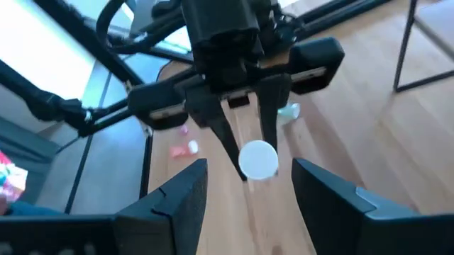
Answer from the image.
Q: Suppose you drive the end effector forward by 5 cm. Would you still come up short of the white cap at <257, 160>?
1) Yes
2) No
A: 2) No
